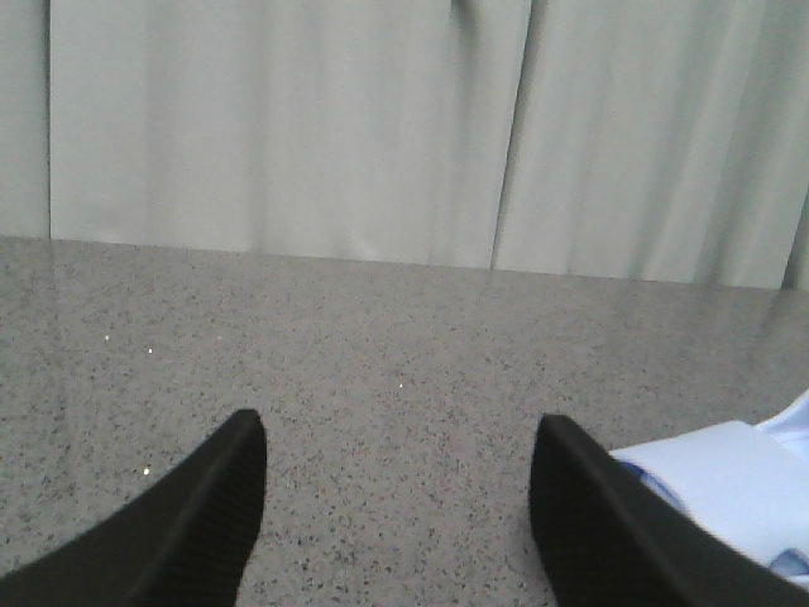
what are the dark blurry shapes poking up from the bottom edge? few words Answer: the gripper's fingers
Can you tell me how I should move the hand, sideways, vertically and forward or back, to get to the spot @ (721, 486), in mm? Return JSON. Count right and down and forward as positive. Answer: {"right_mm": 143, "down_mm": 113, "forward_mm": 131}
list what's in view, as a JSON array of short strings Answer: ["speckled grey surface", "pale grey curtain-like backdrop", "white object with bluish shading", "two dark gripper fingers"]
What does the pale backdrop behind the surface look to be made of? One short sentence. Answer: It looks like hanging fabric, with soft vertical folds.
